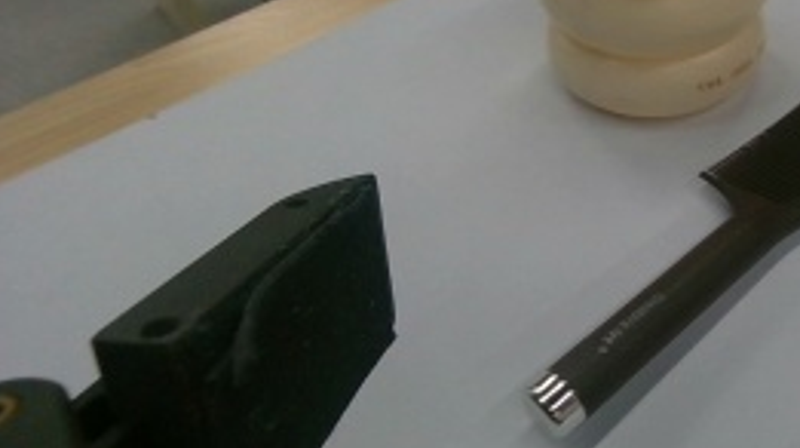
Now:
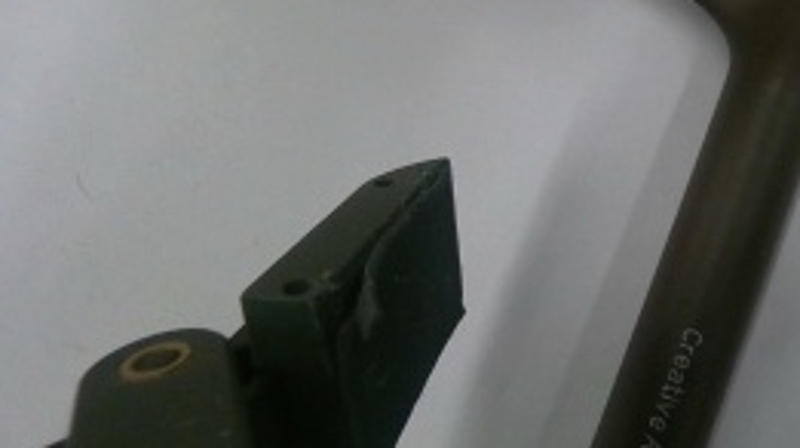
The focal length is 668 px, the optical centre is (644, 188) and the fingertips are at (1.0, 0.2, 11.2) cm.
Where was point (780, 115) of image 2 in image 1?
[735, 246]
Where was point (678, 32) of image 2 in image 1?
[711, 210]
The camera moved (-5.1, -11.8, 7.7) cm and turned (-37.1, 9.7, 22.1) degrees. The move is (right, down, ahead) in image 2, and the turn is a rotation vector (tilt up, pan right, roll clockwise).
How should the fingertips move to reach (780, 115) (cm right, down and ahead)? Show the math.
Same point in image 1: (735, 246)
Lens distortion: small
With the camera's turn undone = (735, 246) rotated by (37.1, -9.7, -22.1) degrees = (548, -243)
Disparity in y = -243 - 115 = -358 px
Pixels from centre = -243 - 188 = -431 px
Depth = (focal length * move down - pixels from centre * move ahead) / disparity = (668 * (-11.8) - (-431) * 7.7) / (-358) = (-7882.4 - (-3318.7)) / (-358) = -4563.7 / (-358) = 12.7 cm
Right of the camera = (x - centre x) * depth / focal length = (780 - 644) * 12.7 / 668 = 2.6 cm
Down from the camera = (y - centre y) * depth / focal length = (115 - 188) * 12.7 / 668 = -1.4 cm
Offset = (right, down, depth) - fingertips = (2.6, -1.4, 12.7) - (1.0, 0.2, 11.2) = (1.6, -1.6, 1.5) cm
Between the fingers? no
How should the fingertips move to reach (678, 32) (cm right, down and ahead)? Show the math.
Same point in image 1: (711, 210)
Lens distortion: small
With the camera's turn undone = (711, 210) rotated by (37.1, -9.7, -22.1) degrees = (504, -282)
Disparity in y = -282 - 32 = -314 px
Pixels from centre = -282 - 188 = -470 px
Depth = (focal length * move down - pixels from centre * move ahead) / disparity = (668 * (-11.8) - (-470) * 7.7) / (-314) = (-7882.4 - (-3619)) / (-314) = -4263.4 / (-314) = 13.6 cm
Right of the camera = (x - centre x) * depth / focal length = (678 - 644) * 13.6 / 668 = 0.7 cm
Down from the camera = (y - centre y) * depth / focal length = (32 - 188) * 13.6 / 668 = -3.2 cm
Offset = (right, down, depth) - fingertips = (0.7, -3.2, 13.6) - (1.0, 0.2, 11.2) = (-0.3, -3.4, 2.4) cm
Between the fingers? no
